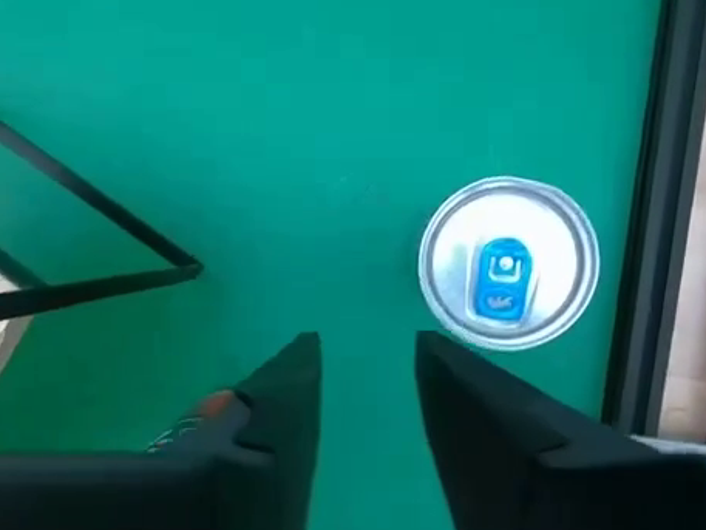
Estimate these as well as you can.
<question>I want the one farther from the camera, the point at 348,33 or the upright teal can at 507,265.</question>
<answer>The point at 348,33.</answer>
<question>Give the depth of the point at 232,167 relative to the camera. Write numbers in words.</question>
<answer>Thirty centimetres.</answer>
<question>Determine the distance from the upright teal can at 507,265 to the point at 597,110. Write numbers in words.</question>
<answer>Eighteen centimetres.</answer>
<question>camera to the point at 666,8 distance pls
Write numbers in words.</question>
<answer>Twenty-eight centimetres.</answer>
